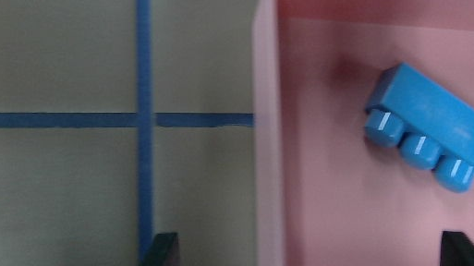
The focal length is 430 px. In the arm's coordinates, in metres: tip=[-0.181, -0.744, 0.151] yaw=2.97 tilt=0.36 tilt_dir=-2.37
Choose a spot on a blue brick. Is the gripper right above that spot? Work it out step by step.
Blue brick: at (445, 134)
Where the gripper would land: (286, 221)
Offset right in the image ≈ 0.138 m
Offset up in the image ≈ 0.045 m
Image right, in the arm's axes = (cos(yaw), sin(yaw)) = (cos(2.97), sin(2.97)) = (-0.985, 0.171)
Image up, in the arm's axes = (-sin(yaw), cos(yaw)) = (-0.171, -0.985)
Move = offset right × image right + offset up × image up = 0.138 × (-0.985, 0.171) + 0.045 × (-0.171, -0.985) = (-0.144, -0.021) m
Target = tip + move = (-0.181, -0.744) + (-0.144, -0.021) = (-0.325, -0.765) m
Distance to move = √((-0.144)² + (-0.021)²) = 0.146 m
Lined up (within 0.02 m)? 0.146 ≥ 0.02, so no
